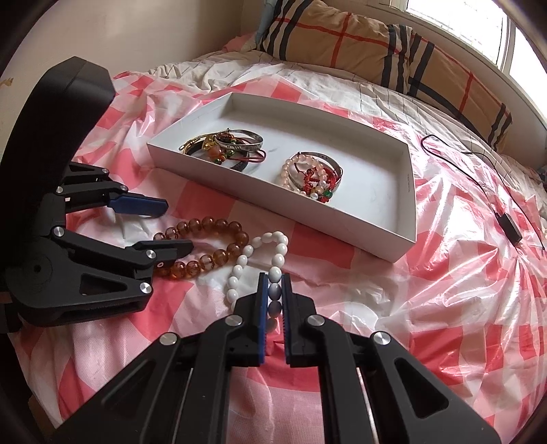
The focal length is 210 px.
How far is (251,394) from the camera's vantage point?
8.5 cm

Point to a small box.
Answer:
(509, 225)

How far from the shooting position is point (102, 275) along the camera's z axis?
7.6 centimetres

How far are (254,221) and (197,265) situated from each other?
62 millimetres

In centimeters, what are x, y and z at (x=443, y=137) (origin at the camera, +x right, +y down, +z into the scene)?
(49.0, -26.7, 41.8)

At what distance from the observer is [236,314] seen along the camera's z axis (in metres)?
0.084

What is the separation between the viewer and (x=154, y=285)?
13.0cm

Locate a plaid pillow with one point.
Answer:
(376, 44)

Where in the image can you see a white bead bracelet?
(273,235)

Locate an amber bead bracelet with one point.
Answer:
(207,222)

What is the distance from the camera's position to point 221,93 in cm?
33.6

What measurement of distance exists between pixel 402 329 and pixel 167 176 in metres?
0.260

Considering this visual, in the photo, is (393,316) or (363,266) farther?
(363,266)

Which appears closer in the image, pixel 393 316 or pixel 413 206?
pixel 393 316

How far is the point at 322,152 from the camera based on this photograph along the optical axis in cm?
25.1

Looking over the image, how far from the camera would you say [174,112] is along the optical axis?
27.2cm

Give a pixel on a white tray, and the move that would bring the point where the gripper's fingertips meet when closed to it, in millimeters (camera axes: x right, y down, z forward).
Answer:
[406,198], offset (140, -69, 62)

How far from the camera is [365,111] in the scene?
424 mm

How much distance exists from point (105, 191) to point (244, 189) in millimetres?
120

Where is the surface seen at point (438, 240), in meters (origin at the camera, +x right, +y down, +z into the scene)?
(0.169, 0.011, 0.169)

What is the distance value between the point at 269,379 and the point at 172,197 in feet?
0.573

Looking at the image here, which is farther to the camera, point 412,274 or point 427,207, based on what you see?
point 427,207
